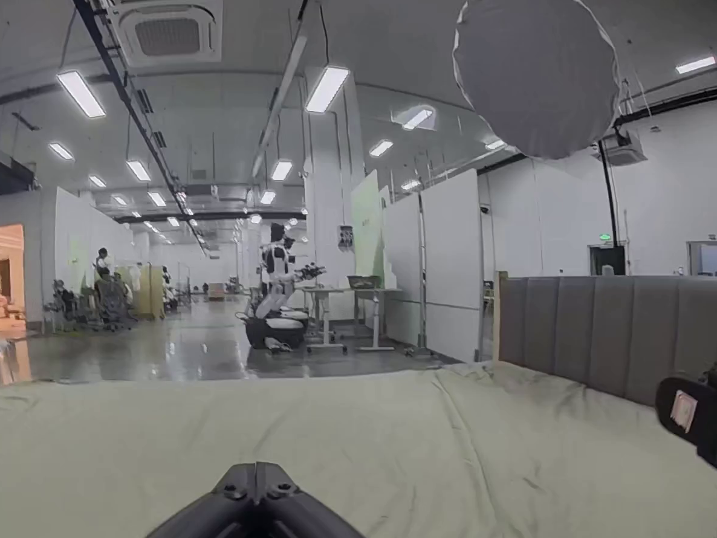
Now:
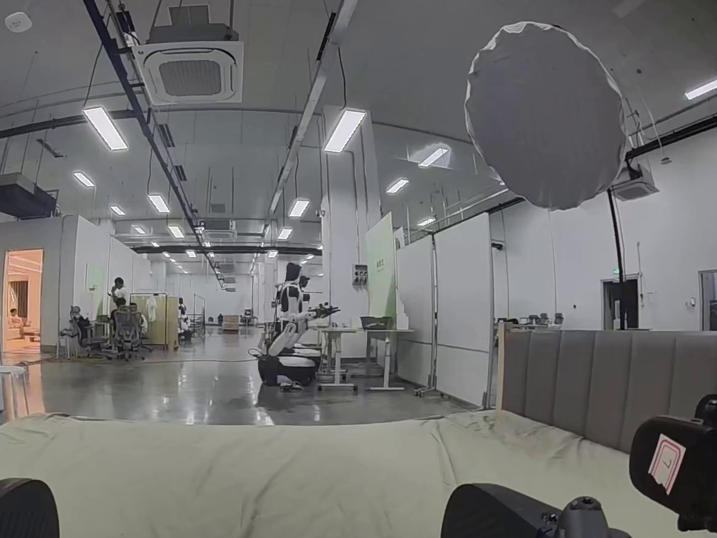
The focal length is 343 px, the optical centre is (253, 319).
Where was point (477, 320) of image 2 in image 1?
[467, 277]
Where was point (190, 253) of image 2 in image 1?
[173, 221]
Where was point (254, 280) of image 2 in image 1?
[238, 247]
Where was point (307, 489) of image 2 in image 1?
[309, 438]
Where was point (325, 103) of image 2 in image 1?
[307, 64]
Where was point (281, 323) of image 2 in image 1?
[267, 285]
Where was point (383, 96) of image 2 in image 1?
[366, 58]
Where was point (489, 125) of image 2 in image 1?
[479, 75]
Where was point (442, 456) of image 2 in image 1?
[446, 403]
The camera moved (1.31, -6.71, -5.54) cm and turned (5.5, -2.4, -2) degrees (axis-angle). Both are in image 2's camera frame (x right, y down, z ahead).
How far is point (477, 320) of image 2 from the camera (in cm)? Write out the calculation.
In image 1: (467, 277)
Lens distortion: too large to triangulate
Depth by eye: about 269.8 cm
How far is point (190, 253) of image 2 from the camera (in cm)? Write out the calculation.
In image 1: (173, 221)
Lens distortion: small
Corrected for the turn = (173, 221) rotated by (-5.5, 2.4, 2) degrees = (192, 254)
Disparity in x = 192 - 190 = 2 px, too small to triangulate
Depth by eye: about 837.7 cm
